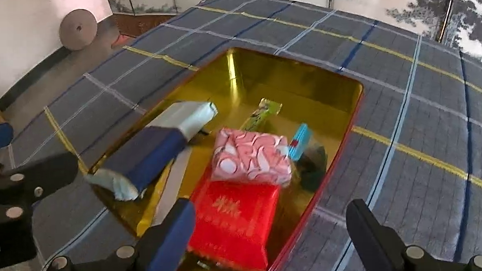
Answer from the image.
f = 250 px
Sorting by position in the frame with the lowest in the image listed first, which of the red pack at <234, 218> or the teal packet at <300, 141> comes first?
the red pack
With a dark bar growing down from the image's top, would the teal packet at <300, 141> stay uncovered longer than the red pack at <234, 218>?
no
